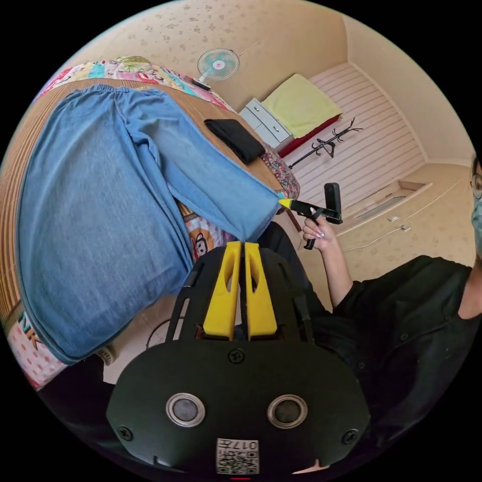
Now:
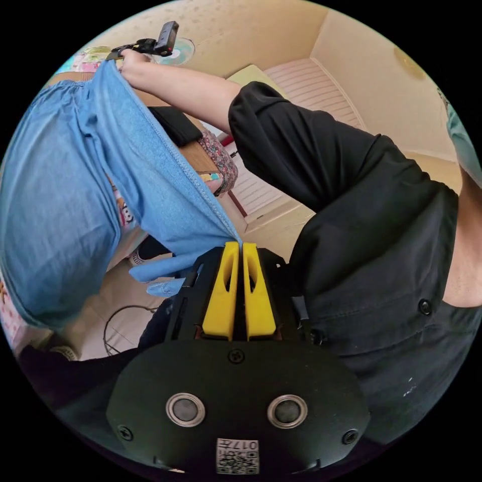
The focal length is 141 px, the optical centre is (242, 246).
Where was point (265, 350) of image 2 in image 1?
on the gripper
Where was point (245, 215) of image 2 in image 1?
[299, 230]
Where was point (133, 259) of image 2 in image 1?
hidden
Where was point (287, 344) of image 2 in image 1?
on the gripper
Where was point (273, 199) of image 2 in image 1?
hidden
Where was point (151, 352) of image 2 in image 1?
on the gripper
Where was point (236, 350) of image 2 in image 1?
on the gripper
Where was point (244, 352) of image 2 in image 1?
on the gripper
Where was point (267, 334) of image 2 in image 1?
on the gripper
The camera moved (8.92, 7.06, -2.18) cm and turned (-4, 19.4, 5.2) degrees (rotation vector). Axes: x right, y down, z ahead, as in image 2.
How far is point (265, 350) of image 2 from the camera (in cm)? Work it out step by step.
Match in image 1: it moves with the camera, so can't triangulate
Depth by eye ~ 4.7 cm
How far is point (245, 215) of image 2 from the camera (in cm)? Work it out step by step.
Match in image 1: (299, 230)
Lens distortion: small
Without the rotation = (299, 230) rotated by (4, -19.4, -5.2) degrees = (247, 219)
Parallax in y = 219 - 215 = 4 px, too small to triangulate
Depth by eye ~ 266.5 cm
